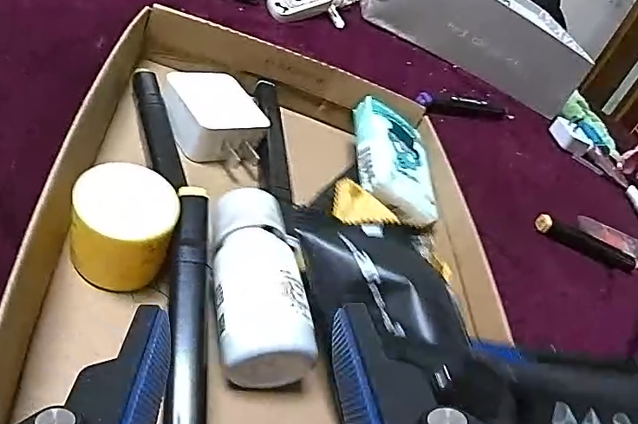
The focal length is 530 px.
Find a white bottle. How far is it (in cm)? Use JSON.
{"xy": [265, 330], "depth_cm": 17.0}
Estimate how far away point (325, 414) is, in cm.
18.8
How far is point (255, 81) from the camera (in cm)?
33.0
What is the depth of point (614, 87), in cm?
150.9
